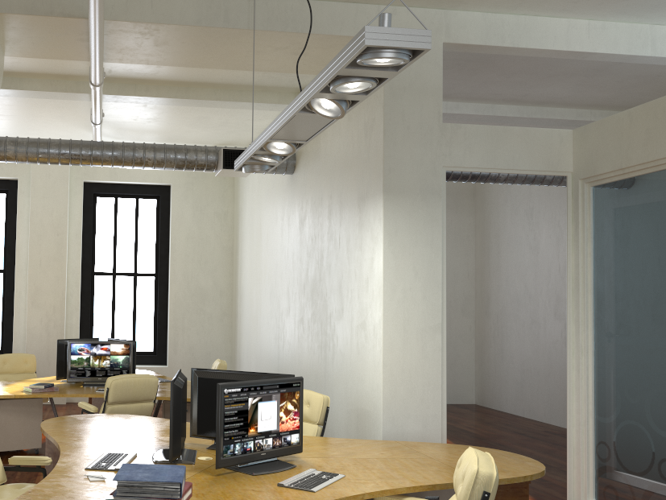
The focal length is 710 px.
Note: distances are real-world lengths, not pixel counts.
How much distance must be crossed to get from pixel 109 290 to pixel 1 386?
1194 cm

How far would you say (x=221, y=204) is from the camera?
12988 millimetres

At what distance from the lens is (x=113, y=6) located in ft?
19.1

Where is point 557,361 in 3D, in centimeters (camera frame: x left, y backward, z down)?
(-341, -1204, 174)

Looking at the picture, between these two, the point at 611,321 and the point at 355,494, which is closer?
the point at 355,494

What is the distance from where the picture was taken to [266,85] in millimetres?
8755

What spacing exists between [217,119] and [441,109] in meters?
4.42

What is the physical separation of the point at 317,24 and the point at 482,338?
29.5 feet

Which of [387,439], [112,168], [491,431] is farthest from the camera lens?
[112,168]

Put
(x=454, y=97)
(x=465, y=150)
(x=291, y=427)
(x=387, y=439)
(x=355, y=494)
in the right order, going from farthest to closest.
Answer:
(x=454, y=97)
(x=465, y=150)
(x=387, y=439)
(x=291, y=427)
(x=355, y=494)

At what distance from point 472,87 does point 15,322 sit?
8.17 meters

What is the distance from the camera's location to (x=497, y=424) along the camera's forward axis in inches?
464

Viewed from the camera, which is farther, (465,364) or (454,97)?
(465,364)

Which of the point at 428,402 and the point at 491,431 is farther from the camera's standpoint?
the point at 491,431

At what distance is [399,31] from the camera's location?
3232 mm

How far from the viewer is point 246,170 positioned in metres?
5.78

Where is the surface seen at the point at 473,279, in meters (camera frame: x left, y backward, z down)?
(-2.59, -14.45, 0.58)

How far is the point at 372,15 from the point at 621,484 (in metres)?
4.46

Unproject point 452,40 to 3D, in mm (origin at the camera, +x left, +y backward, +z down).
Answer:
(-1024, -6780, -1861)

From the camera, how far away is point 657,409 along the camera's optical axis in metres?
6.11

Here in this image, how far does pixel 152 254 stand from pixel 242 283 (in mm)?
9070

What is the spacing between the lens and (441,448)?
216 inches

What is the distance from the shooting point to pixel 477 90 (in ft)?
30.6
